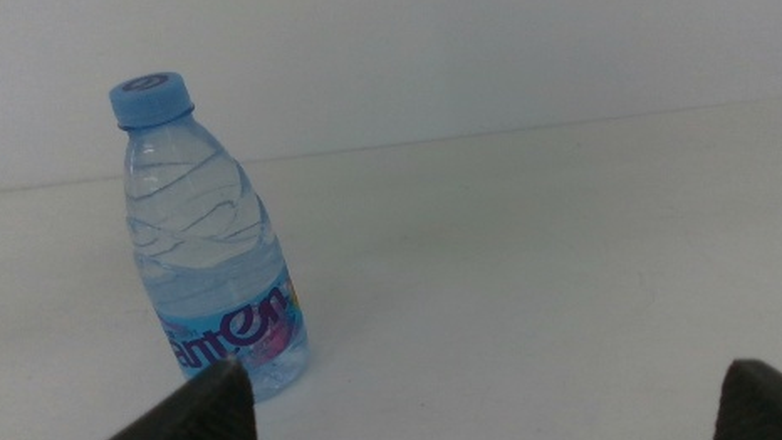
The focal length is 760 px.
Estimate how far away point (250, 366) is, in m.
0.37
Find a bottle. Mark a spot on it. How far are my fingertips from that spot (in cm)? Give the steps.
Where the fingertips would meet: pixel (480, 423), depth ≈ 11.9 cm
Bottle: pixel (212, 266), depth ≈ 34.3 cm
Ahead = object depth − fingertip depth = 34.3 − 11.9 = 22.4 cm
Right of the fingertips ≈ -10.8 cm
Down from the fingertips ≈ -1.1 cm
Straight-line distance = √(ahead² + right² + down²) = √(22.4² + (-10.8)² + (-1.1)²) = 24.9 cm
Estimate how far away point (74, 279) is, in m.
0.53
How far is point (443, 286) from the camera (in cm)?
45.2
